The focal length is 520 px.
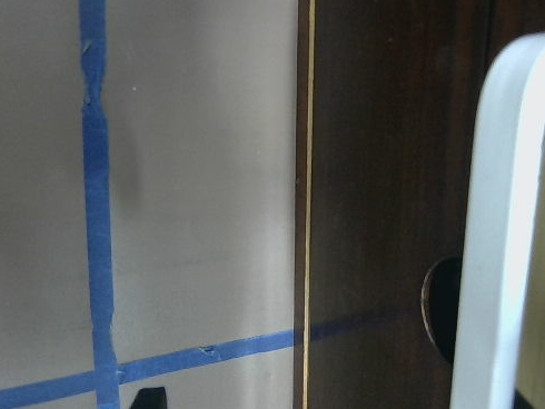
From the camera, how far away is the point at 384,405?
8.55 inches

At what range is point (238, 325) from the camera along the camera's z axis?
0.267 metres

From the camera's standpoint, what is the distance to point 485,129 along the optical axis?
128mm

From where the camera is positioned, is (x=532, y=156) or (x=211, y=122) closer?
(x=532, y=156)

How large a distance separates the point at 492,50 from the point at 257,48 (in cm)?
12.1

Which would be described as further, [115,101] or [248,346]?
[248,346]

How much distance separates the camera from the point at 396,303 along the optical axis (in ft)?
0.673

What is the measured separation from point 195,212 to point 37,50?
9.5 centimetres

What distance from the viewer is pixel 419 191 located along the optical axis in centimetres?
18.8

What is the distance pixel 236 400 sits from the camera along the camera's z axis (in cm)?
27.5

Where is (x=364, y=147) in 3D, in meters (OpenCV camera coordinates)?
(0.038, -0.024, 0.215)

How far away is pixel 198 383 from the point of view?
0.263m

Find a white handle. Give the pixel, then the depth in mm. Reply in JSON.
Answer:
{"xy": [501, 221], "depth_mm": 126}

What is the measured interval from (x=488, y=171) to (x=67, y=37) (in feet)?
0.559

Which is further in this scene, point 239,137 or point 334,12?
point 239,137

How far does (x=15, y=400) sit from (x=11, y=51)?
14.7 cm

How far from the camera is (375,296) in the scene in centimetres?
21.6

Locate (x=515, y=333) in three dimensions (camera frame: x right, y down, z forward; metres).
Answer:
(0.061, 0.032, 0.127)
